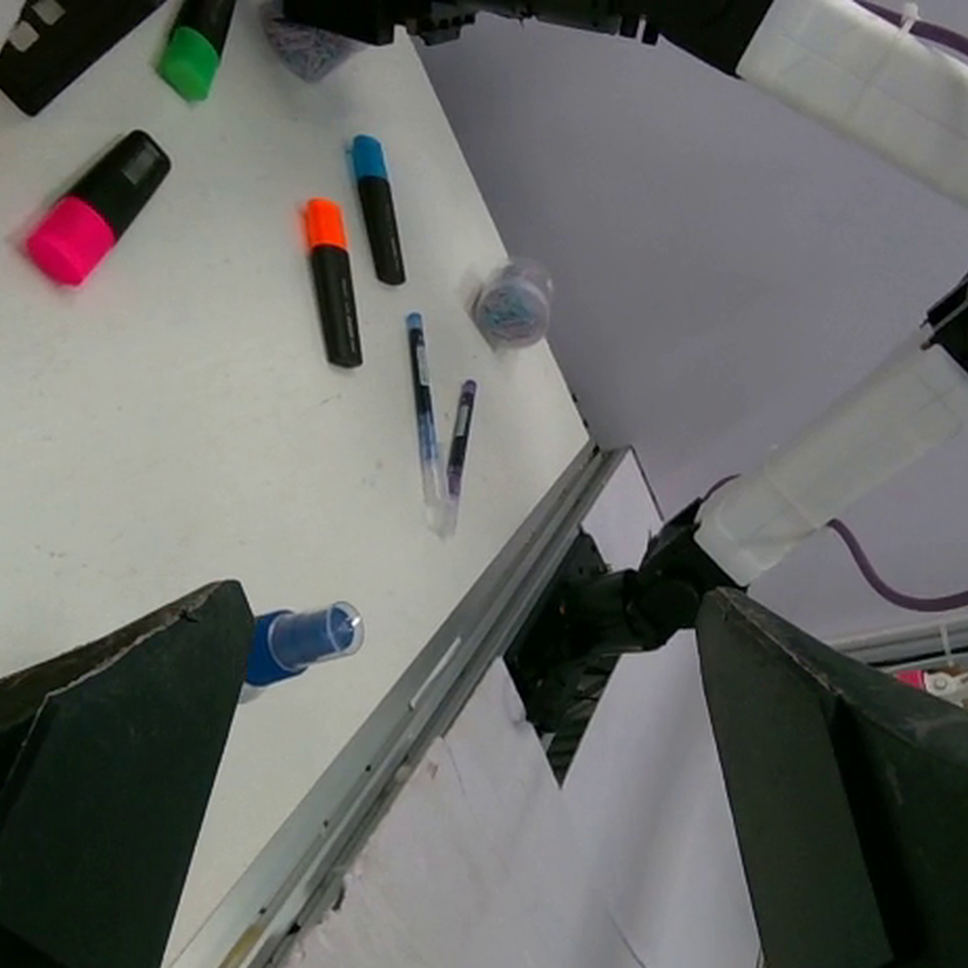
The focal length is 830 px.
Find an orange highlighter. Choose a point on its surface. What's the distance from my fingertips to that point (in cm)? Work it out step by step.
Where the fingertips would meet: pixel (470, 603), depth ≈ 14.9 cm
Orange highlighter: pixel (332, 267), depth ≈ 50.0 cm
Forward = object depth − fingertip depth = 50.0 − 14.9 = 35.1 cm
Right of the fingertips ≈ -9.7 cm
Down from the fingertips ≈ -16.5 cm
Distance = √(forward² + right² + down²) = √(35.1² + (-9.7)² + (-16.5)²) = 40.0 cm
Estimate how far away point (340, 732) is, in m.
0.422
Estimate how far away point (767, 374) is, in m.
0.803
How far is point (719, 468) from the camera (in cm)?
86.6
